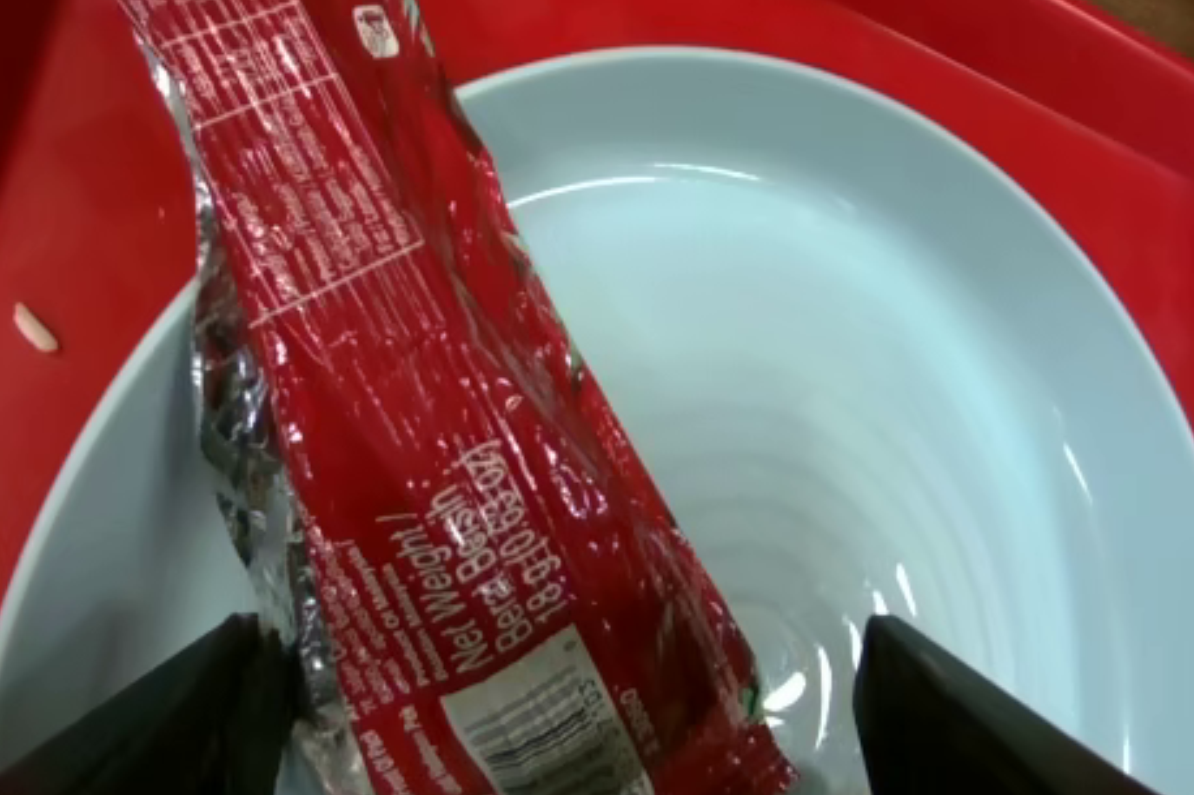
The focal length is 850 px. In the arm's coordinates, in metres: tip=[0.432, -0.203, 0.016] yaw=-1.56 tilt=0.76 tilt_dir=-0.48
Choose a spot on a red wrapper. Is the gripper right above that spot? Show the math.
Red wrapper: pixel (546, 655)
Going straight down, the gripper lands at: (563, 662)
Error right in the picture ≈ -0.004 m
Error up in the picture ≈ 0.001 m
Picture right, in the arm's axes = (cos(yaw), sin(yaw)) = (cos(-1.56), sin(-1.56)) = (0.011, -1.000)
Picture up, in the arm's axes = (-sin(yaw), cos(yaw)) = (1.000, 0.011)
Move = error right * picture right + error up * picture up = -0.004 * (0.011, -1.000) + 0.001 * (1.000, 0.011) = (0.001, 0.004) m
Goal = tip + move = (0.432, -0.203) + (0.001, 0.004) = (0.433, -0.199) m
Distance to move = sqrt(0.001^2 + 0.004^2) = 0.004 m
Lined up (within 0.02 m)? 0.004 < 0.02, so yes
